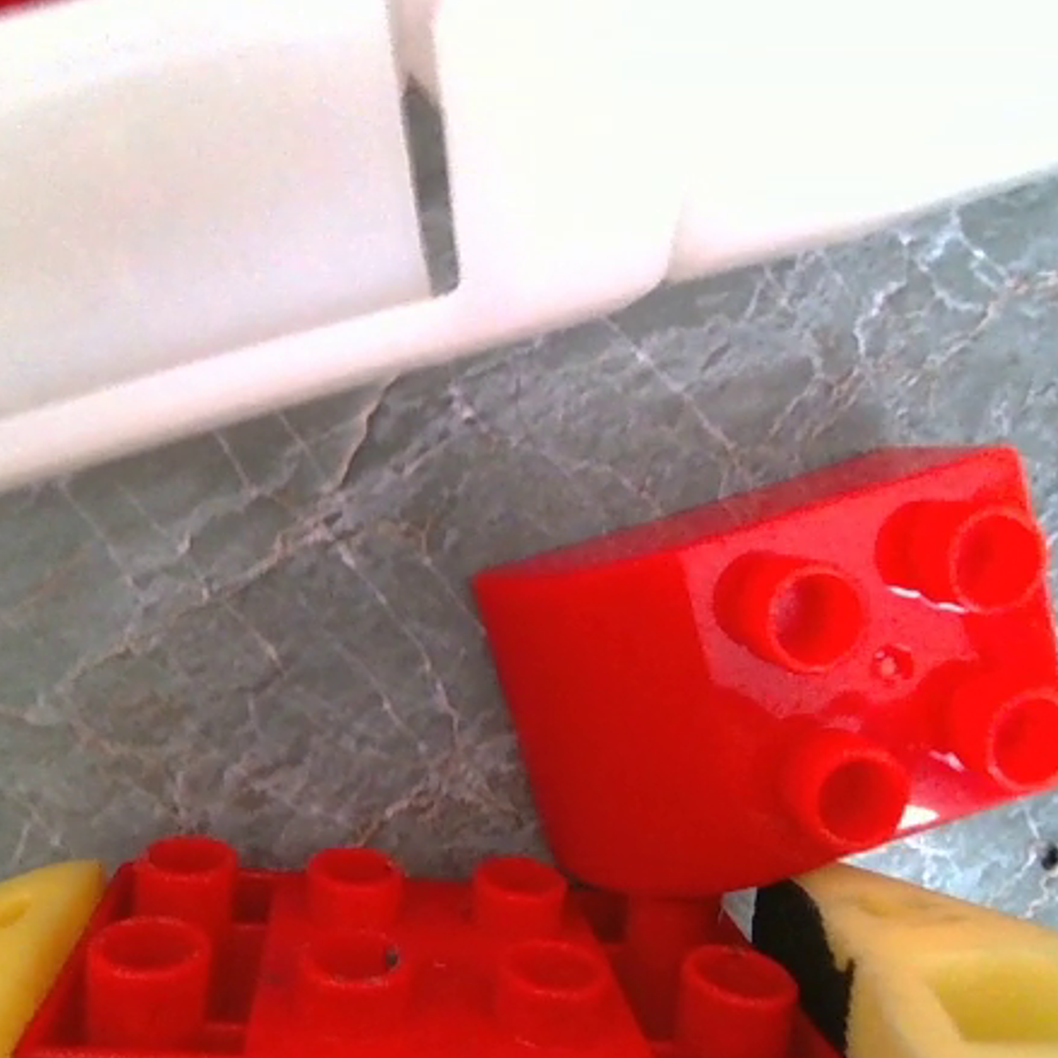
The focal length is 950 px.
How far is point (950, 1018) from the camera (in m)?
0.06
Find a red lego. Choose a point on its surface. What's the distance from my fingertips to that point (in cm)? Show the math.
Where the fingertips would meet: pixel (458, 912), depth ~ 9.4 cm
Red lego: pixel (786, 678), depth ~ 7.9 cm
Forward = object depth - fingertip depth = 7.9 - 9.4 = -1.5 cm
Right of the fingertips ~ 2.7 cm
Down from the fingertips ~ -2.5 cm
Distance = sqrt(forward**2 + right**2 + down**2) = sqrt((-1.5)**2 + 2.7**2 + (-2.5)**2) = 4.0 cm
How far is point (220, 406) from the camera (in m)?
0.06
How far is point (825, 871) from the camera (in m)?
0.09
